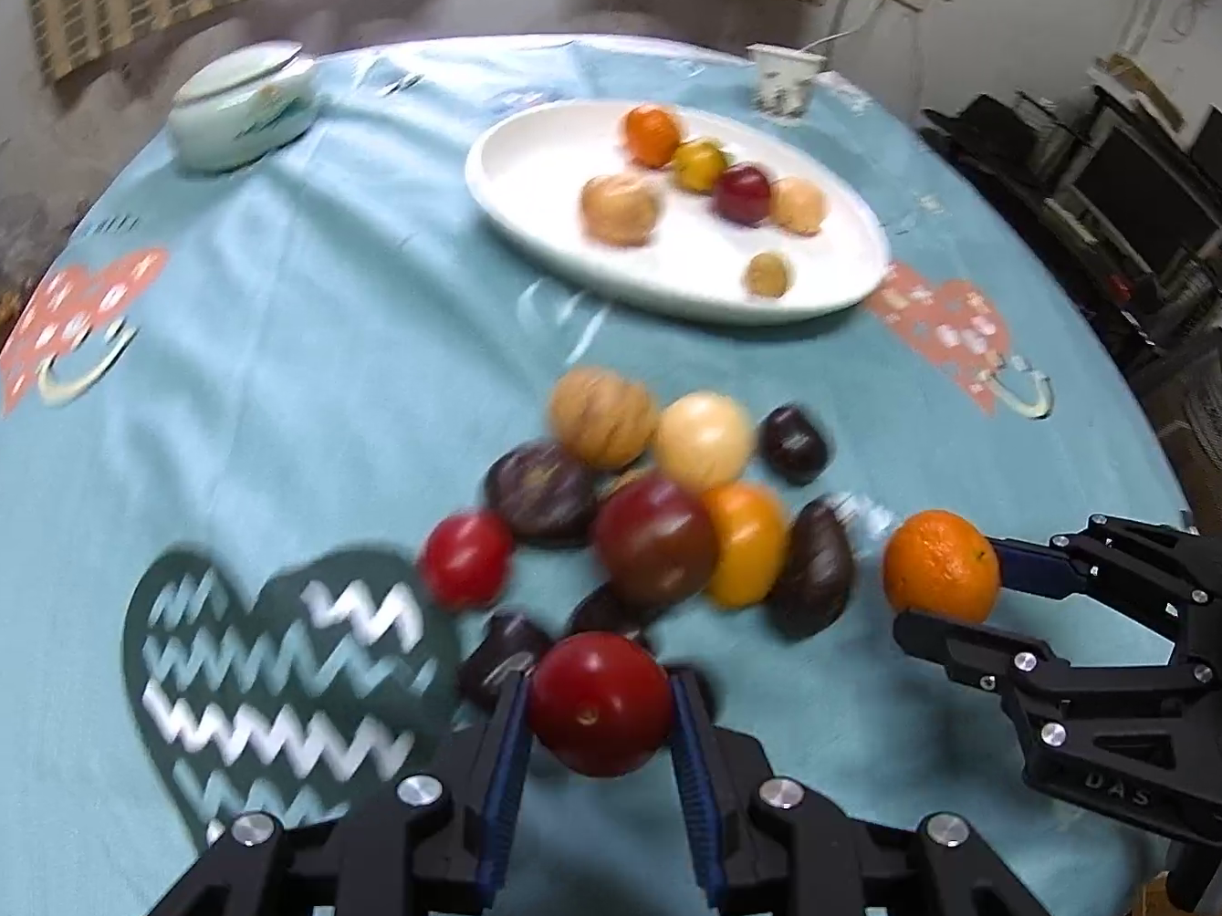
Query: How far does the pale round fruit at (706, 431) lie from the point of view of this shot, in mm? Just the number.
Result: 196
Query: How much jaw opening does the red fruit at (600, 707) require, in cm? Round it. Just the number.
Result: 3
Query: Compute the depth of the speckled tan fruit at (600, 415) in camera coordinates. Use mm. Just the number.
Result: 192
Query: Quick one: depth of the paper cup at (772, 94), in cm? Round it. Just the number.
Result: 39
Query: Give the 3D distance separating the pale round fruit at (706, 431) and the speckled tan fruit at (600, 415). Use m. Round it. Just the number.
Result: 0.04
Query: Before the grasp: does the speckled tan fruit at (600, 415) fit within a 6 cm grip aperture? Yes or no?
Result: yes
